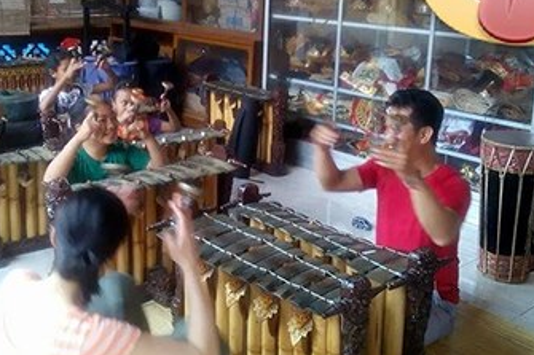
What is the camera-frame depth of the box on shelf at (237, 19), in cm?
595.1
